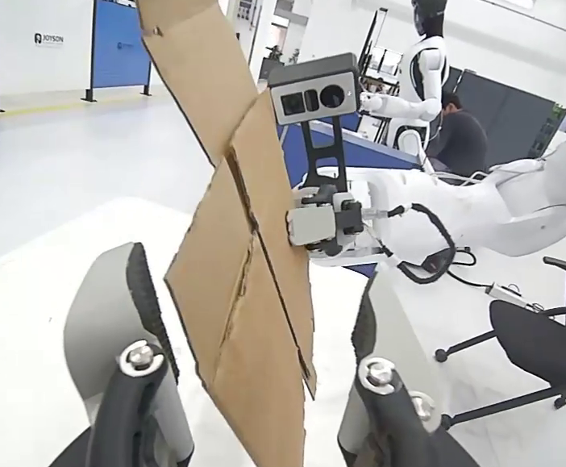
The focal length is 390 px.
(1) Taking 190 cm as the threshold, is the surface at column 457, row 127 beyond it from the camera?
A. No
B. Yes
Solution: B.
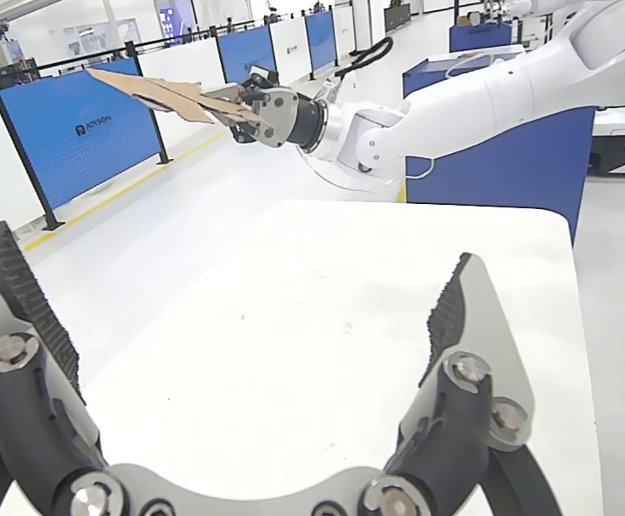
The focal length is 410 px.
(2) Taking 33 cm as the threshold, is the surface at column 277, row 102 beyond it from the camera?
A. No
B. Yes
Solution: B.
